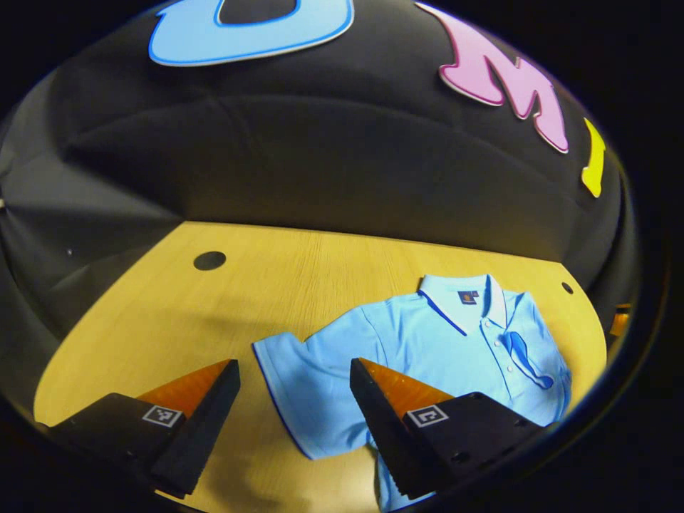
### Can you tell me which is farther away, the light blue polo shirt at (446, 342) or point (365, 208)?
Point (365, 208).

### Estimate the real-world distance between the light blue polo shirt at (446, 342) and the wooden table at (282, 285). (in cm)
Just about 22.3 centimeters.

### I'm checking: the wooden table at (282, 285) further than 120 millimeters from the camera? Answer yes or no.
yes

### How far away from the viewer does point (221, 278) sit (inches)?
Depth: 10.4 inches.

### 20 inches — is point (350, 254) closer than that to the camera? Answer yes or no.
yes

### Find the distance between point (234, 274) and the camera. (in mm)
Its depth is about 275 millimeters.

